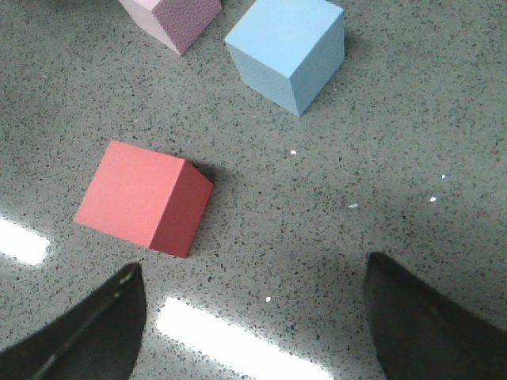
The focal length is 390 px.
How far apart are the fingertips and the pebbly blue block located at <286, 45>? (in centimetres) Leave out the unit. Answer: 19.2
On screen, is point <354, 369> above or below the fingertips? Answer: below
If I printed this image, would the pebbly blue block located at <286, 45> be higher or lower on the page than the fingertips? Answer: higher
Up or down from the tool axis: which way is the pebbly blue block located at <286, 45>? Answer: up
